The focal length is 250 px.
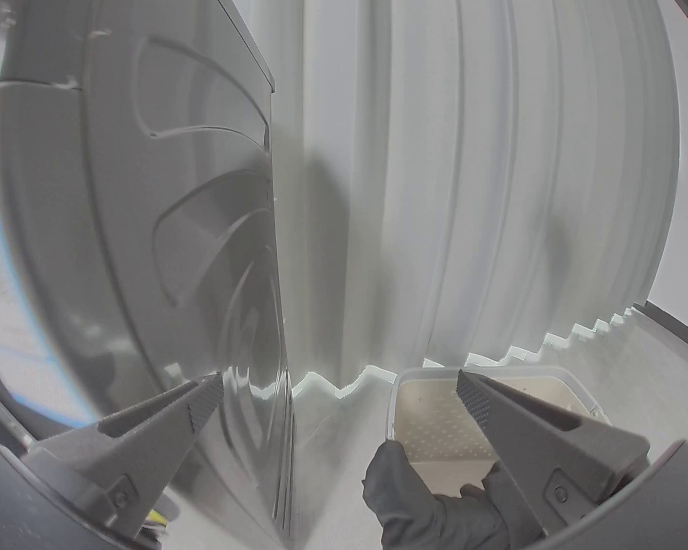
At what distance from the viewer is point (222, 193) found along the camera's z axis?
171mm

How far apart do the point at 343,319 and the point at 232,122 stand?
0.56 meters

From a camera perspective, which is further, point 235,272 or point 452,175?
point 452,175

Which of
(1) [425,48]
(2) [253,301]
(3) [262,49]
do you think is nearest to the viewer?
(2) [253,301]

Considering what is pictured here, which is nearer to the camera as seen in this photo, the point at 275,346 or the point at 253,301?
the point at 253,301

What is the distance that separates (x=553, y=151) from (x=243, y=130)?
833 millimetres

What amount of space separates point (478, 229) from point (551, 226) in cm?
36.6

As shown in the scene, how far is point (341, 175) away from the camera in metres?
0.53

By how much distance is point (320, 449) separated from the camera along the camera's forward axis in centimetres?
61.2

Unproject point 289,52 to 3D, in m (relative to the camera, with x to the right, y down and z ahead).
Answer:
(-0.118, -0.494, 0.420)

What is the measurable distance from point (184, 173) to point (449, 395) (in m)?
0.54

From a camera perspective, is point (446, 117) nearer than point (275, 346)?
No

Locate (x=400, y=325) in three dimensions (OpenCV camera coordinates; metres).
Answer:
(0.173, 0.157, 0.765)

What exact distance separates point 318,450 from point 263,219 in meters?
0.63

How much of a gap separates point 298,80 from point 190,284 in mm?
569

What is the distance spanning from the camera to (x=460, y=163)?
0.59 meters

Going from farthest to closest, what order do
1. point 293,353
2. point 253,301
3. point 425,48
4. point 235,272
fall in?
point 293,353 > point 425,48 > point 253,301 > point 235,272

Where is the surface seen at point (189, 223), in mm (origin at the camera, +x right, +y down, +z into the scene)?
(-89, -28, 127)

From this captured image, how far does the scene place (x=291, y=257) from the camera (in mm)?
622

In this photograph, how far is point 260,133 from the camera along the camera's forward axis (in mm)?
272

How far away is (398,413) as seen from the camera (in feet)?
1.35

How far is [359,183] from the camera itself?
534 millimetres

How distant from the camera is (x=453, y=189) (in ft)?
1.87
